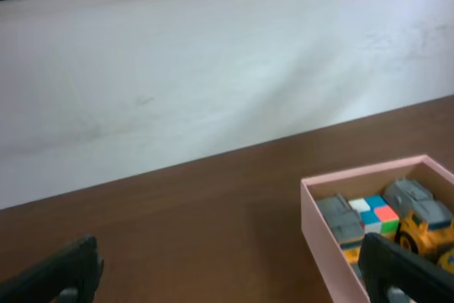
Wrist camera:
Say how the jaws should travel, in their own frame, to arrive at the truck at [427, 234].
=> right 0.247 meters, then down 0.172 meters, then forward 0.191 meters
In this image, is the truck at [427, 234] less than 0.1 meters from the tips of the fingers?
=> no
